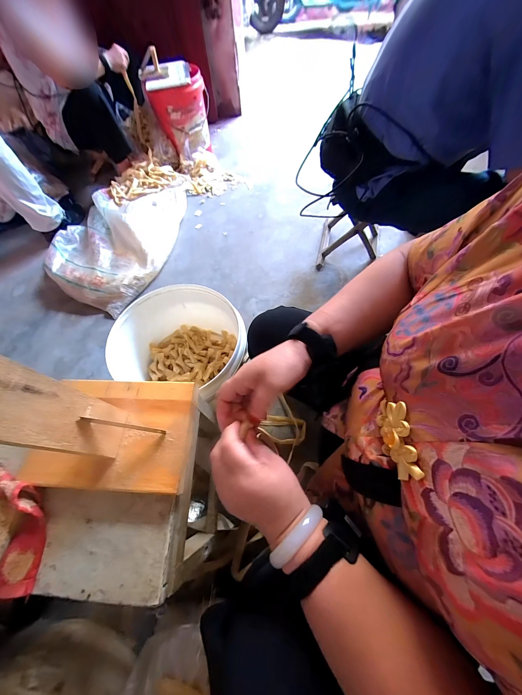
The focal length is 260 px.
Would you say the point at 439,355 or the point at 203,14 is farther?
the point at 203,14

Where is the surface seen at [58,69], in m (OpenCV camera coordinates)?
(-0.854, -1.172, 1.077)

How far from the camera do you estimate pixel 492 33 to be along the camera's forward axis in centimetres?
45.8

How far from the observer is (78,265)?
3.521 feet

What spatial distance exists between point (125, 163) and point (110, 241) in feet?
1.873

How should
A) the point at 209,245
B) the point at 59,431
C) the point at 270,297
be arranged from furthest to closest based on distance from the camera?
1. the point at 209,245
2. the point at 270,297
3. the point at 59,431

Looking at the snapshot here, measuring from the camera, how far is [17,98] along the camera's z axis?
1.330 m

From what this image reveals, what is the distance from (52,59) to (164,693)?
2.021m

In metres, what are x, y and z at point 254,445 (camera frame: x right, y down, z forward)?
(-0.008, 0.115, 0.300)

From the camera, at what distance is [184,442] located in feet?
1.087

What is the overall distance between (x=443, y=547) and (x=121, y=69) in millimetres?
1888

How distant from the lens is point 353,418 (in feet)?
0.985

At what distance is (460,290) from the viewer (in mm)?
215

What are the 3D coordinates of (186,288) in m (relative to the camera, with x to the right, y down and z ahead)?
(-0.182, -0.145, 0.625)

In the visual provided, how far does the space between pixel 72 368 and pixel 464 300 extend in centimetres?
111.1

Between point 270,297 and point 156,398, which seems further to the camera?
point 270,297

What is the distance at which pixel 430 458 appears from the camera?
19.1 cm

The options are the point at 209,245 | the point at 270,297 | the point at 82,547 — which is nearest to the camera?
the point at 82,547

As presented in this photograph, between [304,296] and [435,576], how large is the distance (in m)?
0.905

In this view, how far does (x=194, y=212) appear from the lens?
130.8 cm

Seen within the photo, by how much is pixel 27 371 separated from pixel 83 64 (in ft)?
5.204

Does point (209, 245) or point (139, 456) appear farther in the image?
point (209, 245)

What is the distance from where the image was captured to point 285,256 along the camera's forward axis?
3.737 ft
